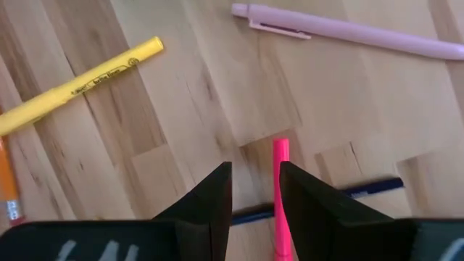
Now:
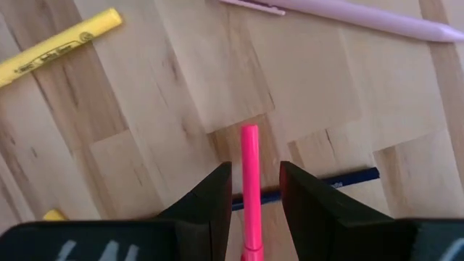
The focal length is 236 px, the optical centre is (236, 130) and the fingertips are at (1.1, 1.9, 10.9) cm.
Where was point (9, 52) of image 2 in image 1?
[65, 77]
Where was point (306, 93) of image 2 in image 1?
[330, 108]
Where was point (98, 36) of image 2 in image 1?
[143, 60]
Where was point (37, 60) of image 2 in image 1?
[90, 83]
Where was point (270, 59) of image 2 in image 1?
[297, 78]
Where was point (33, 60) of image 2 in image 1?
[87, 83]
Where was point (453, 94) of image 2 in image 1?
out of view
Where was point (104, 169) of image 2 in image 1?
[143, 179]
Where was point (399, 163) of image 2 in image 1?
[421, 173]
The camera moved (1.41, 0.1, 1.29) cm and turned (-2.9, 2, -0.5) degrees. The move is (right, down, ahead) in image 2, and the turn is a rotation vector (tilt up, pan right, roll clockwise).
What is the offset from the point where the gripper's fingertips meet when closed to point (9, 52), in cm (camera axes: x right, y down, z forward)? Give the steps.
Match in image 1: (65, 77)
Lens distortion: small
With the camera's turn undone = (65, 77) rotated by (2.9, -2, 0.5) degrees = (50, 61)
Parallax in x = 50 − 9 = 41 px
Pixels from centre = 50 − 236 = -186 px
Depth = (focal length × move right − pixels from centre × move ahead) ÷ parallax = (236 × 1.41 − (-186) × 1.29) ÷ 41 = (332.76 − (-239.94)) ÷ 41 = 572.7 ÷ 41 = 14.0 cm
Right of the camera ≈ -13.6 cm
Down from the camera ≈ -4.7 cm
From the fingertips = (right, down, depth) − fingertips = (-13.6, -4.7, 14.0) − (1.1, 1.9, 10.9) = (-14.7, -6.6, 3.1) cm
Between the fingers? no
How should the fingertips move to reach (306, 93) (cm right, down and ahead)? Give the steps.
Match in image 1: (330, 108)
Lens distortion: small, but the shift is too small to rely on once the turn is undone
Depth by eye ≈ 13.7 cm
Right of the camera = (x − centre x) × depth ÷ focal length = (306 − 236) × 13.7 ÷ 236 = 4.1 cm
Down from the camera = (y − centre y) × depth ÷ focal length = (93 − 130) × 13.7 ÷ 236 = -2.1 cm
From the fingertips = (right, down, depth) − fingertips = (4.1, -2.1, 13.7) − (1.1, 1.9, 10.9) = (3.0, -4.0, 2.8) cm
Between the fingers? no
